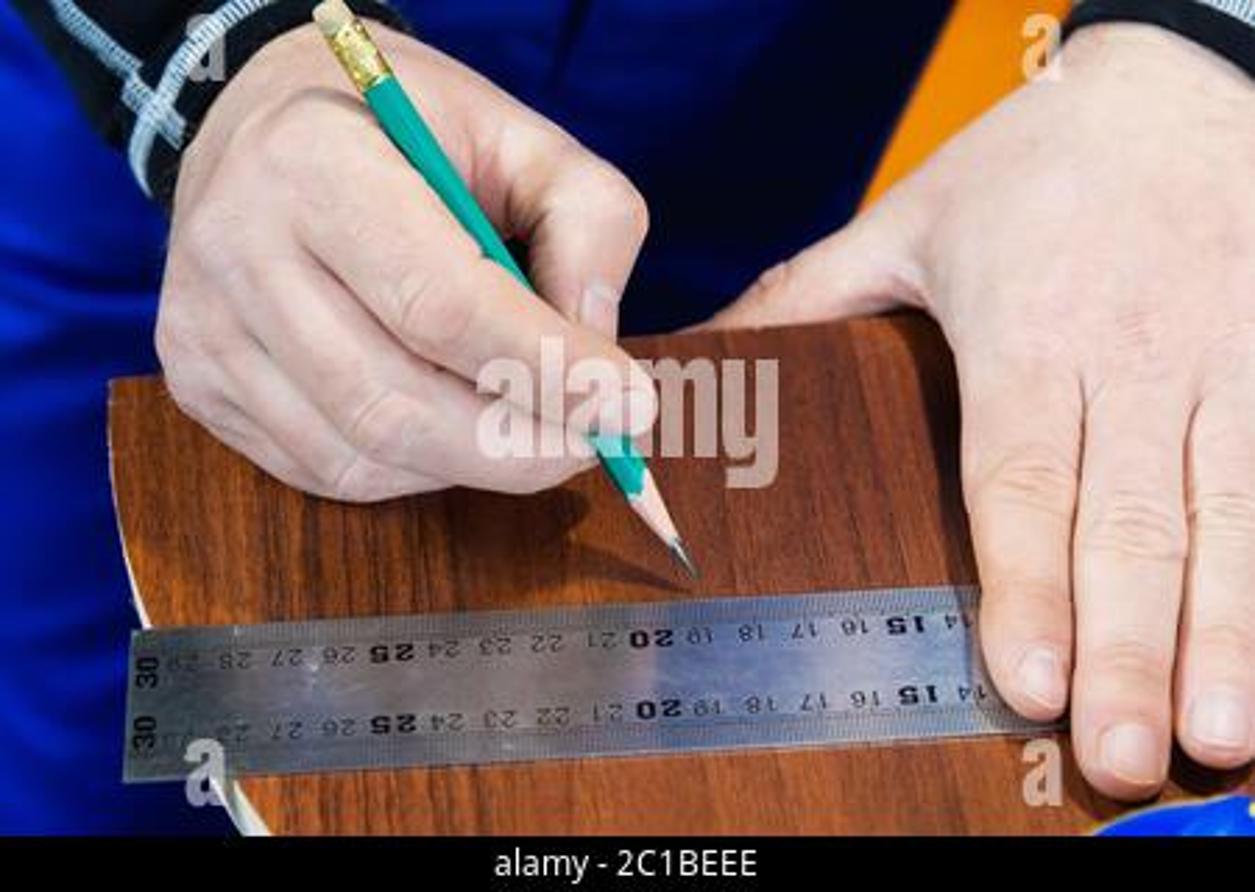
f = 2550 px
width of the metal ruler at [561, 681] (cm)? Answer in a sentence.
To grasp the metal ruler at [561, 681], the gripper must open about 2.8 centimeters.
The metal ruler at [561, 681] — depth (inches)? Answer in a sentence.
In camera coordinates, the metal ruler at [561, 681] has a depth of 19.9 inches.
